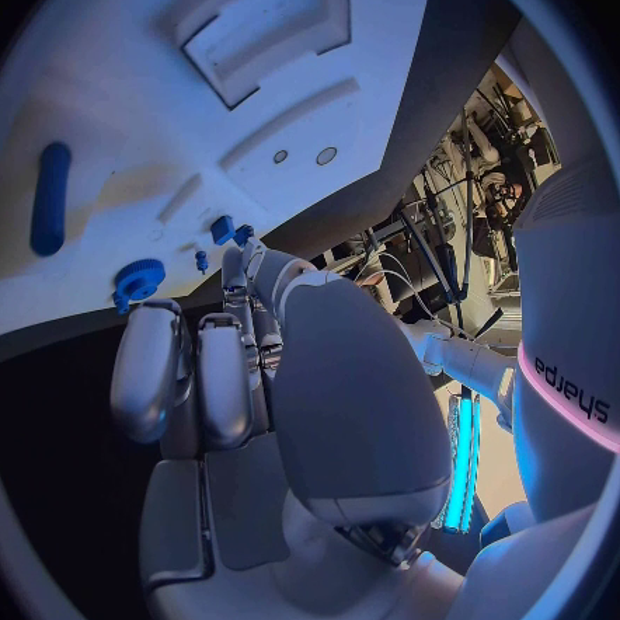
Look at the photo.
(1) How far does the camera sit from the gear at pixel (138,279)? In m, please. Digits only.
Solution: 0.152
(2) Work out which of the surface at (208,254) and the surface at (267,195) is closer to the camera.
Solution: surface at (267,195)
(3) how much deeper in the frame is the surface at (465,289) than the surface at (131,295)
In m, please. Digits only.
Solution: 0.438
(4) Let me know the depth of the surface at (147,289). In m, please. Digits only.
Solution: 0.167
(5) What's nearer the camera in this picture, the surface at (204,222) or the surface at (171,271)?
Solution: surface at (204,222)
